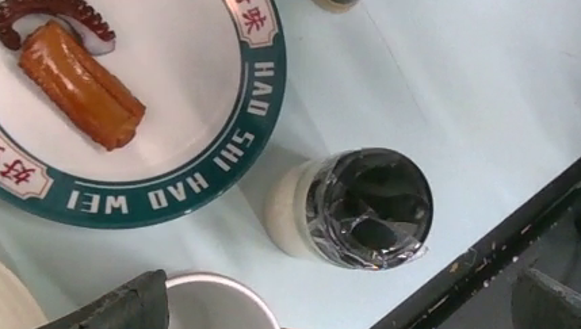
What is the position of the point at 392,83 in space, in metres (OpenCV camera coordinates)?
(0.074, -0.058, 0.418)

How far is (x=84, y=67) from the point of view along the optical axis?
0.340m

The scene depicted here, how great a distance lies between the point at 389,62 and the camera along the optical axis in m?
0.418

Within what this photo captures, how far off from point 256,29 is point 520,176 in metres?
0.235

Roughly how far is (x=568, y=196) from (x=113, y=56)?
1.180 ft

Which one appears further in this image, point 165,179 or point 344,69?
point 344,69

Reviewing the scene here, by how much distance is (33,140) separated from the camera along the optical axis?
33.9 centimetres

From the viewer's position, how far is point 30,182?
0.330 metres

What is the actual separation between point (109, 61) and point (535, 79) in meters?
0.318

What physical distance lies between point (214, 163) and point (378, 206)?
0.121 metres

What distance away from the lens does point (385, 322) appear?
1.328 ft

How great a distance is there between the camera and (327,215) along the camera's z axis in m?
0.281

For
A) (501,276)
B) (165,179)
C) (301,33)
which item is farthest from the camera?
(501,276)

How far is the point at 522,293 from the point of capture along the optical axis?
0.443 ft

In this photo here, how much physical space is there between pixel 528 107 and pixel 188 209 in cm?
28.1

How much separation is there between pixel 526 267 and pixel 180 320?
0.267 m

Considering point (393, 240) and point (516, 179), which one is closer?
point (393, 240)

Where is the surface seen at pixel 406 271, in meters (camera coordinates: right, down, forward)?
(0.085, 0.077, 0.411)

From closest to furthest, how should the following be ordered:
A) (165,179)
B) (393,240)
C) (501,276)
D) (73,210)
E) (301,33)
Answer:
(393,240)
(73,210)
(165,179)
(301,33)
(501,276)

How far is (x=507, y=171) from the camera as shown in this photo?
0.443 m

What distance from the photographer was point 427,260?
1.369 ft

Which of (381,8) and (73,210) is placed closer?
(73,210)

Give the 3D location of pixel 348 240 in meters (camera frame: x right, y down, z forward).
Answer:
(0.029, 0.037, 0.280)
